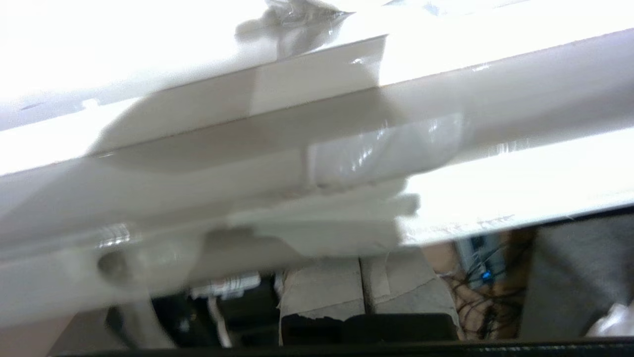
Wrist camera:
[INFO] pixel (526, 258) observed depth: 81 cm.
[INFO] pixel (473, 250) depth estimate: 84 cm.
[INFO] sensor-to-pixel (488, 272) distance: 85 cm.
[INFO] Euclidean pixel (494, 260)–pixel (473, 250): 6 cm.
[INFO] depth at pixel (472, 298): 87 cm.
